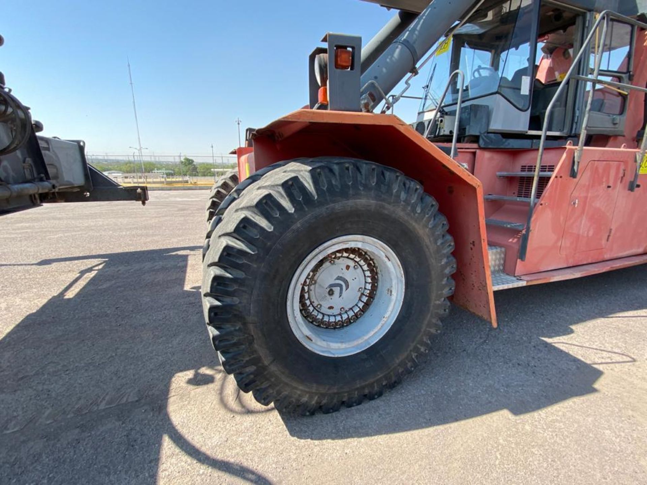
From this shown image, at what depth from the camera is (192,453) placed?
5.61 ft

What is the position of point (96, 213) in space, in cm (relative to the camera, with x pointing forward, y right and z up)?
(1055, -740, 95)

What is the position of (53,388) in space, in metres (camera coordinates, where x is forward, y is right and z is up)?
(2.21, -1.84, -1.00)

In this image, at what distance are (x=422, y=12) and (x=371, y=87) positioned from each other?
0.91 m

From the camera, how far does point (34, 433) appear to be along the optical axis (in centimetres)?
184

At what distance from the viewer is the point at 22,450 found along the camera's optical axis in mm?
1720

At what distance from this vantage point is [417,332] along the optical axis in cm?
216

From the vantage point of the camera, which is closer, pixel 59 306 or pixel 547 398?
pixel 547 398

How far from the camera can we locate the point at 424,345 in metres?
2.21

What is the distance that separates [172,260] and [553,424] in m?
5.01

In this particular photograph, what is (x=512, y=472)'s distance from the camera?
1612 mm

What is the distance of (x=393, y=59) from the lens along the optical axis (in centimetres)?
307

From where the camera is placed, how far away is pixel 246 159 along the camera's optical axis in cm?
301

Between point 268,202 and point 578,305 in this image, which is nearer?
point 268,202

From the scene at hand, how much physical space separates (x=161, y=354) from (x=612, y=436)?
9.99 feet

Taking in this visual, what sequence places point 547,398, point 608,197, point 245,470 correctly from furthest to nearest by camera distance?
point 608,197 > point 547,398 > point 245,470

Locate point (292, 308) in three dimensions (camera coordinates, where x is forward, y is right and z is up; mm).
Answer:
(1857, -179, -376)

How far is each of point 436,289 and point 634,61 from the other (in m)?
3.98

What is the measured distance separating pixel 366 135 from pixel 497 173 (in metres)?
1.87

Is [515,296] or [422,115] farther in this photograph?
[422,115]

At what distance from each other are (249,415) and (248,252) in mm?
1058

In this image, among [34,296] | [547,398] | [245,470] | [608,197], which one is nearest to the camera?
[245,470]

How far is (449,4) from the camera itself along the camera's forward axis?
10.0ft
